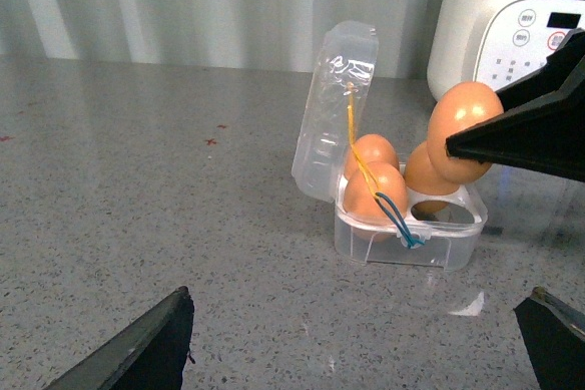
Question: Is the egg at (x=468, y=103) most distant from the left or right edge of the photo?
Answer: Left

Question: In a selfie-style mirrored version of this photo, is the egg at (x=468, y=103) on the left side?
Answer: Yes

